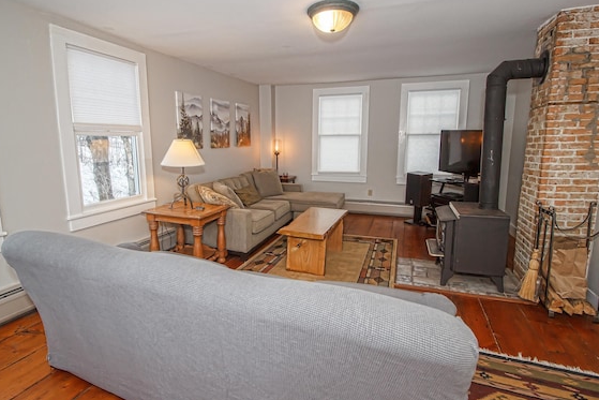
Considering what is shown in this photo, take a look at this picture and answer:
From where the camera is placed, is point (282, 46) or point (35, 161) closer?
point (35, 161)

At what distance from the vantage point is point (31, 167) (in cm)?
249

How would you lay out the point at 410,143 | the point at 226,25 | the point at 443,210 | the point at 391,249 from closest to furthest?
the point at 226,25
the point at 443,210
the point at 391,249
the point at 410,143

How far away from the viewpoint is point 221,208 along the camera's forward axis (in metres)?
3.60

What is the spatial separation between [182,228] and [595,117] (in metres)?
4.00

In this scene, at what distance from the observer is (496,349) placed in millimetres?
2325

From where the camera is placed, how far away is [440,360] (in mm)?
919

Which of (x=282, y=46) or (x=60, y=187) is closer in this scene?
(x=60, y=187)

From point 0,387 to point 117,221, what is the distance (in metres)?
1.74

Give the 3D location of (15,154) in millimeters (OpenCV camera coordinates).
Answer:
(-2126, -337, 2381)

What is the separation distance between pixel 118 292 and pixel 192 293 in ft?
1.21

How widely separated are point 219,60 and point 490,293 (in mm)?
3931

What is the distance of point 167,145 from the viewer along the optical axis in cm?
393

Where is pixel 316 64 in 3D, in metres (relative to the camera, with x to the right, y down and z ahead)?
(0.22, -1.83, 4.53)

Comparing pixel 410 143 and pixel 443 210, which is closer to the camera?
pixel 443 210

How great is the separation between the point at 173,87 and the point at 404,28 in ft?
8.73

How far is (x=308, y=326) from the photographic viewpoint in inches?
40.4

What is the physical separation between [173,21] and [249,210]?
2.06 metres

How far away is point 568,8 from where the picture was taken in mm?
2704

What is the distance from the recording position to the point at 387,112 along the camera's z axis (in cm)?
584

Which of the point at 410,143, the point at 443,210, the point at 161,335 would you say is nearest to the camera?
the point at 161,335

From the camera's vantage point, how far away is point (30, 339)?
224 cm

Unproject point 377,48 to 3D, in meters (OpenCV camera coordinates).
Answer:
(0.86, -1.68, 3.74)
